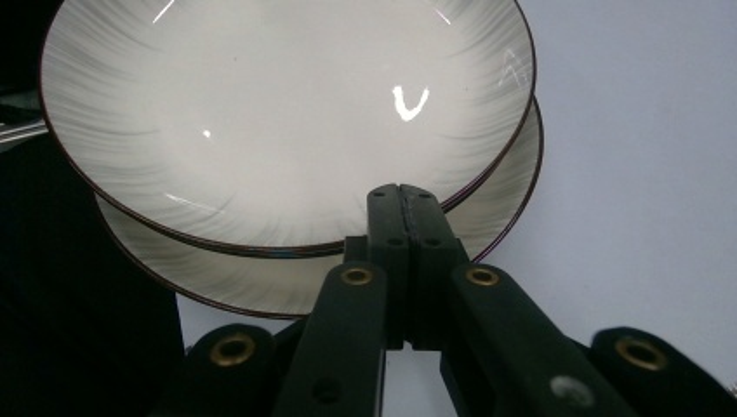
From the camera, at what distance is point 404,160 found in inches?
6.43

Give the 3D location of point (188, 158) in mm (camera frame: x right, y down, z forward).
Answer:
(-77, -21, 162)

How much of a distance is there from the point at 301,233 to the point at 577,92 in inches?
6.75

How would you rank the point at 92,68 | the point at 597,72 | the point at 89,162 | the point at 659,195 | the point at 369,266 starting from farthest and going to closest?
the point at 597,72
the point at 659,195
the point at 92,68
the point at 89,162
the point at 369,266

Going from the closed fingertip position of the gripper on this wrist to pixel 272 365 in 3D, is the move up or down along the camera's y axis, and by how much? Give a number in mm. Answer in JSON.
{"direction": "down", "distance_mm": 17}

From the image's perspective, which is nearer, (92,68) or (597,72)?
(92,68)

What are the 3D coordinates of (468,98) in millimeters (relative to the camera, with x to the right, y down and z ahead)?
(43, -47, 163)

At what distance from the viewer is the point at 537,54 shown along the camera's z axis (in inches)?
8.86

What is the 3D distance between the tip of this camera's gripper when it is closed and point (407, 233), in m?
0.03

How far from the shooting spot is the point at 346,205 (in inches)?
6.05

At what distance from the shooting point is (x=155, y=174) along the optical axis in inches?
5.79

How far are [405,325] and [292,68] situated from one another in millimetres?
143

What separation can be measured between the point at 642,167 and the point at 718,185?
3.3cm

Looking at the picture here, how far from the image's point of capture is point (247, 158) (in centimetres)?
16.7

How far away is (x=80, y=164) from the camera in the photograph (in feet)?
0.41

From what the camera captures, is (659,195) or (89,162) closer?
(89,162)

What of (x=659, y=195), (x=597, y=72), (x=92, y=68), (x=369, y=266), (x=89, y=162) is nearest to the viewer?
(x=369, y=266)

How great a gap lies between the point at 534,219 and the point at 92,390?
0.23m

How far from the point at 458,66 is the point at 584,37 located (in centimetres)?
12.4

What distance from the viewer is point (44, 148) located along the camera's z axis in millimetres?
253

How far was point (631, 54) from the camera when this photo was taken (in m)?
0.23

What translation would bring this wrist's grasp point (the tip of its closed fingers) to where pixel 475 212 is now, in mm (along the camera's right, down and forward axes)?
(27, -5, 13)

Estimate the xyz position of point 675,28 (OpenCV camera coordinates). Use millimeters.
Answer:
(198, -116, 242)

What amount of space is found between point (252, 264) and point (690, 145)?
0.21 meters

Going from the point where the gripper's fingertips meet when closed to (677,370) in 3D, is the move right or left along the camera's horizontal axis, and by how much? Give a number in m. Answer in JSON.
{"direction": "right", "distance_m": 0.035}

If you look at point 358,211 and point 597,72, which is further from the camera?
point 597,72

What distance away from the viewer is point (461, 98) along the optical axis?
16.5 centimetres
